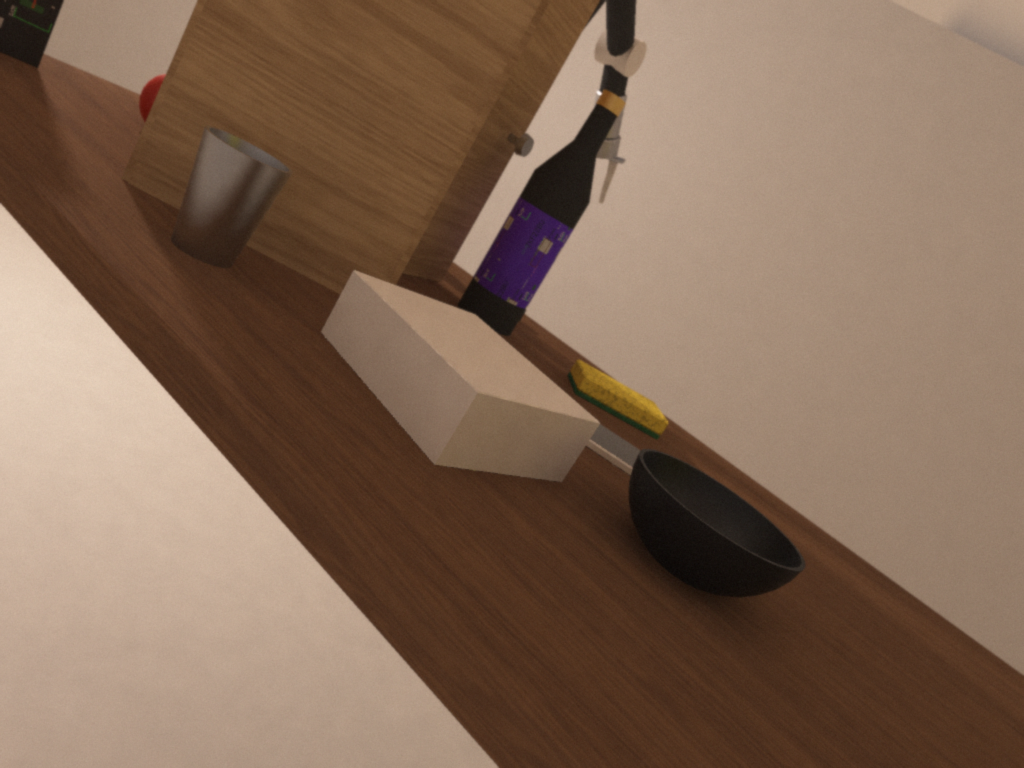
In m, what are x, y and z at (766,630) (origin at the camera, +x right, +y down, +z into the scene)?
(0.172, 0.167, 0.503)

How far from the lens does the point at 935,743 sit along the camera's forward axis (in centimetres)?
48.7

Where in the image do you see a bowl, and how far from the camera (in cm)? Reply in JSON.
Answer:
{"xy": [698, 541], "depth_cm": 45.8}

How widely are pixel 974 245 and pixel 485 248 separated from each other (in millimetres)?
2238

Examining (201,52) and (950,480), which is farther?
(950,480)

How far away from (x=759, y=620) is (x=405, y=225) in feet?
1.400

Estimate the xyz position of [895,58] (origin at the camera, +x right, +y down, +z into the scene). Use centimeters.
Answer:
(167.1, -141.8, 323.6)

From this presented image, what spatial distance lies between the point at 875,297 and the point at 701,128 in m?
1.113

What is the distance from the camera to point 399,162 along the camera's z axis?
2.089 feet

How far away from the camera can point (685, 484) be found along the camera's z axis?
1.885 ft

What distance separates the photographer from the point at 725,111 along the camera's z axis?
345.8 cm

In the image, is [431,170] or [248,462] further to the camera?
[431,170]

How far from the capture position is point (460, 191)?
34.82 inches

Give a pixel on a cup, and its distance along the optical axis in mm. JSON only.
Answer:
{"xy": [226, 197], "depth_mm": 525}

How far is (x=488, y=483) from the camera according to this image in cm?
46.7

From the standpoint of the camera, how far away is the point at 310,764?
4.318 ft

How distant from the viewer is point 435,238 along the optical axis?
2.956 ft

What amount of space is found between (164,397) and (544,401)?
1948 millimetres
